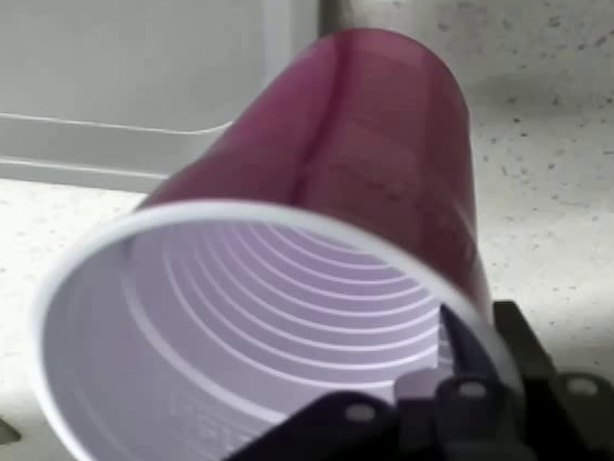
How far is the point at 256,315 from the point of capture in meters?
0.21

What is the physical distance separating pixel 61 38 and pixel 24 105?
3.8cm

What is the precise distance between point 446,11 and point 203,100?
0.09 metres

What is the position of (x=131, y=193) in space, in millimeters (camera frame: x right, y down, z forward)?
(-75, -15, 344)

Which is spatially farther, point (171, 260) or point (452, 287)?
point (171, 260)

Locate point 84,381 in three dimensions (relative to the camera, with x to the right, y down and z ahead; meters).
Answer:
(-0.046, 0.031, 0.167)

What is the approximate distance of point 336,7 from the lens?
0.869 feet

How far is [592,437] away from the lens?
11.0 cm

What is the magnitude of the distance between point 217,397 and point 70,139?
0.16 m

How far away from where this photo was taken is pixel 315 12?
0.814 ft

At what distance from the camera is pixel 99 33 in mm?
283

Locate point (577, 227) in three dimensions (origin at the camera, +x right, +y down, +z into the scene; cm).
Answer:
(10.9, -0.1, 31.9)

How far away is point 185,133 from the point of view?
309 mm

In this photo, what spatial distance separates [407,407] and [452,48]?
0.566ft

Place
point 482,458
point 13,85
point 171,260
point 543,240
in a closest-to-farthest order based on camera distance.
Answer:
point 482,458 < point 171,260 < point 13,85 < point 543,240

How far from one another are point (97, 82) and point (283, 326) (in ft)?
0.46

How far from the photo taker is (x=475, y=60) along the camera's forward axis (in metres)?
0.27

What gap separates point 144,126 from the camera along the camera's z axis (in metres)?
0.31

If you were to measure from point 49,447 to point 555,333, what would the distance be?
0.35 metres

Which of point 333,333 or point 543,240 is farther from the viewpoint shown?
point 543,240

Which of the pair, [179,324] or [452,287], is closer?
[452,287]

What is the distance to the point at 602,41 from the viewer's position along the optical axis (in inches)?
10.18

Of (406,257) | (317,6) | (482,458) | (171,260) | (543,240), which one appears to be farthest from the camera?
(543,240)
